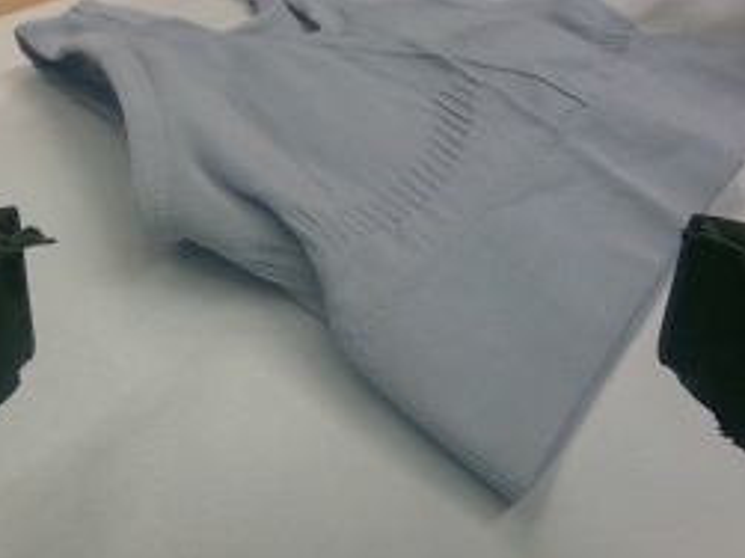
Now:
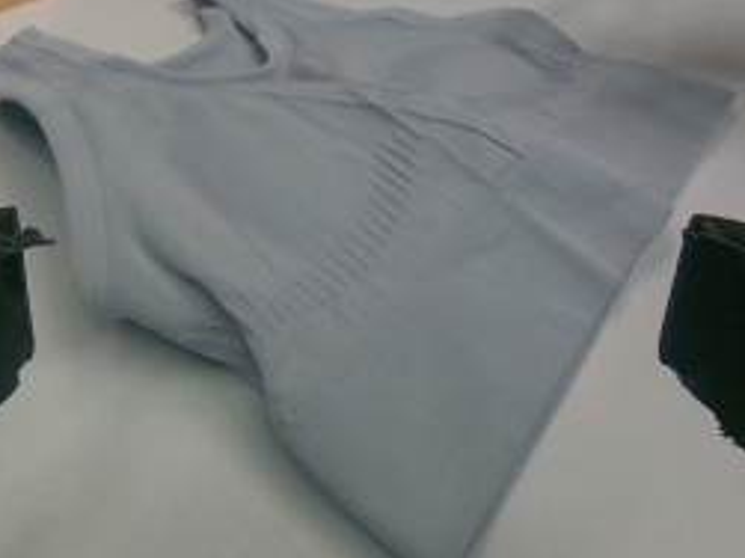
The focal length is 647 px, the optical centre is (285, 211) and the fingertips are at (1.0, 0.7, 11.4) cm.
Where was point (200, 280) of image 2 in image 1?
[261, 198]
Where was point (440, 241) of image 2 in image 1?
[503, 178]
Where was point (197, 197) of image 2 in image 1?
[256, 130]
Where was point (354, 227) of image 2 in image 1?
[414, 163]
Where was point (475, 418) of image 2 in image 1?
[545, 342]
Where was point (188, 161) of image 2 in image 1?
[247, 99]
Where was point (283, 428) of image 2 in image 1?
[346, 340]
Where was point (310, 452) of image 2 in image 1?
[374, 361]
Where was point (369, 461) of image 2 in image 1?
[436, 375]
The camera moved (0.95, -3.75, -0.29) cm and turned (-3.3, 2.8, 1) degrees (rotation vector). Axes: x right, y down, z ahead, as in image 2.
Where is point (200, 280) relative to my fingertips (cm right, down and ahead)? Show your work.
Same point in image 1: (261, 198)
Lens distortion: small
With the camera's turn undone = (261, 198) rotated by (3.3, -2.8, -1) degrees = (229, 161)
Disparity in y = 161 - 280 = -119 px
Pixels from centre = 161 - 211 = -50 px
Depth = (focal length × move down - pixels from centre × move ahead) / disparity = (647 × (-3.75) - (-50) × (-0.29)) / (-119) = (-2426.25 - 14.5) / (-119) = -2440.75 / (-119) = 20.5 cm
Right of the camera = (x - centre x) × depth / focal length = (200 - 285) × 20.5 / 647 = -2.7 cm
Down from the camera = (y - centre y) × depth / focal length = (280 - 211) × 20.5 / 647 = 2.2 cm
Offset = (right, down, depth) - fingertips = (-2.7, 2.2, 20.5) - (1.0, 0.7, 11.4) = (-3.7, 1.5, 9.1) cm
Between the fingers? no
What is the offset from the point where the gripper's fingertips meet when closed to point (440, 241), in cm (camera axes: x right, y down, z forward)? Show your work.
Same point in image 1: (503, 178)
Lens distortion: small
With the camera's turn undone = (503, 178) rotated by (3.3, -2.8, -1) degrees = (468, 138)
Disparity in y = 138 - 241 = -103 px
Pixels from centre = 138 - 211 = -73 px
Depth = (focal length × move down - pixels from centre × move ahead) / disparity = (647 × (-3.75) - (-73) × (-0.29)) / (-103) = (-2426.25 - 21.17) / (-103) = -2447.42 / (-103) = 23.8 cm
Right of the camera = (x - centre x) × depth / focal length = (440 - 285) × 23.8 / 647 = 5.7 cm
Down from the camera = (y - centre y) × depth / focal length = (241 - 211) × 23.8 / 647 = 1.1 cm
Offset = (right, down, depth) - fingertips = (5.7, 1.1, 23.8) - (1.0, 0.7, 11.4) = (4.7, 0.4, 12.4) cm
Between the fingers? no
